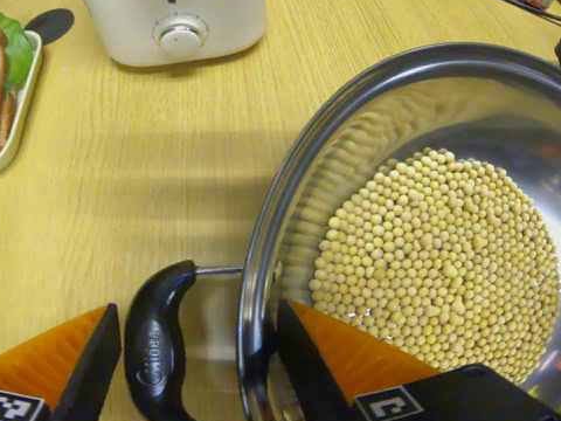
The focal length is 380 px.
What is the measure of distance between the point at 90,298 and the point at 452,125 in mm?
223

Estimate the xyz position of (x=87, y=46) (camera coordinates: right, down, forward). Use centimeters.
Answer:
(-14.3, -13.9, 22.8)

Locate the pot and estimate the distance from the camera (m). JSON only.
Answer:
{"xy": [451, 255], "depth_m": 0.191}

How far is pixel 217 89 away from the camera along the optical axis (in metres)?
0.220

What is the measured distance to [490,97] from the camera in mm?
175

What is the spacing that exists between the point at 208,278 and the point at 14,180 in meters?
0.138

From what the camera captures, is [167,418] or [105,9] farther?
[105,9]

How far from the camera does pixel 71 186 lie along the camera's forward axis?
18.9 centimetres

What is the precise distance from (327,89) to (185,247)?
0.462ft

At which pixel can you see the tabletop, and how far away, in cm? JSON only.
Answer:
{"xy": [113, 184], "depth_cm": 19.3}

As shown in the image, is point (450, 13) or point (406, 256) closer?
point (406, 256)

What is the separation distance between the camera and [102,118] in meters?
0.207

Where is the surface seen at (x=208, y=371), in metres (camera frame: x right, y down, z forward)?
(-0.030, 0.090, 0.166)

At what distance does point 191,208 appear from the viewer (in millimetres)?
192

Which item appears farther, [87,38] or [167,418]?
[87,38]

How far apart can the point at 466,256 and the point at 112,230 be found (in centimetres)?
19.4

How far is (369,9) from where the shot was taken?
0.262m

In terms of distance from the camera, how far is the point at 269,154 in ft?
0.681

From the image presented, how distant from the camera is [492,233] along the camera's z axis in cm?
19.7
